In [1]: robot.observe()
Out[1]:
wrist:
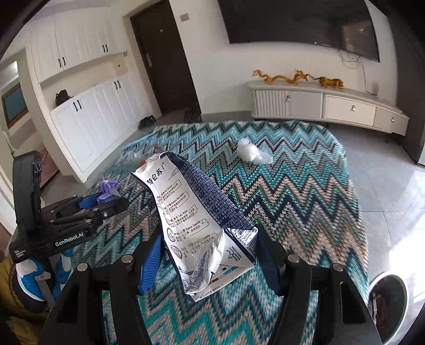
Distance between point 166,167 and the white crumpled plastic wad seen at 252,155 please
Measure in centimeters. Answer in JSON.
{"result_cm": 17.8}
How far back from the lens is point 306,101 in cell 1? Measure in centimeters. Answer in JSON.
{"result_cm": 103.9}
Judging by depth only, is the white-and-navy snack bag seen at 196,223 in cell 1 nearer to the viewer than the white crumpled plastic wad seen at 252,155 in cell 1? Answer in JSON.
{"result": true}
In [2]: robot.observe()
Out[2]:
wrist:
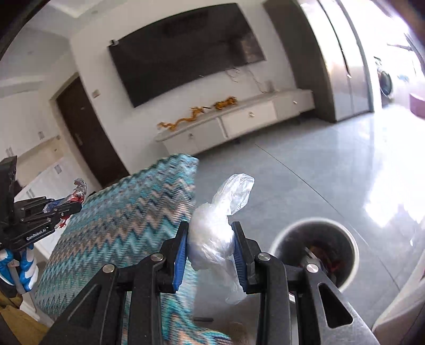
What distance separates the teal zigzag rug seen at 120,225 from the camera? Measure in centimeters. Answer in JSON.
{"result_cm": 35.4}
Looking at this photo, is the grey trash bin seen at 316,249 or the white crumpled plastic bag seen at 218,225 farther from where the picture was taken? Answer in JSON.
{"result": "grey trash bin"}
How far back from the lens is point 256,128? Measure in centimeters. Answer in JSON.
{"result_cm": 158.8}
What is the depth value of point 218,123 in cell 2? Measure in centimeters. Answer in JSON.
{"result_cm": 150.1}
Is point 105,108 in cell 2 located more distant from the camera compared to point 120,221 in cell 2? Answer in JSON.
{"result": true}
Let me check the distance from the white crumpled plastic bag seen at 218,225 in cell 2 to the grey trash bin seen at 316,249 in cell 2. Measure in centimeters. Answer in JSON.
{"result_cm": 47.2}
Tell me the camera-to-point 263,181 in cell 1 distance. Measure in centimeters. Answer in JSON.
{"result_cm": 25.9}
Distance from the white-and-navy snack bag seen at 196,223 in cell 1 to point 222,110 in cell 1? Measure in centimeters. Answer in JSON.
{"result_cm": 175.0}
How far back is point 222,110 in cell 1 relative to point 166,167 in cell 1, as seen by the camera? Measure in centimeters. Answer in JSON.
{"result_cm": 149.7}
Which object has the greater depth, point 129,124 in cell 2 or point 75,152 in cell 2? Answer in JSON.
{"result": "point 75,152 in cell 2"}
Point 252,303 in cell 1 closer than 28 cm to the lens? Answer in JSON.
{"result": true}
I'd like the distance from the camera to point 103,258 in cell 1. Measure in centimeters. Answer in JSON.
{"result_cm": 20.9}
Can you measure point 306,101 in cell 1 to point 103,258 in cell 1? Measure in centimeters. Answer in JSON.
{"result_cm": 151.0}
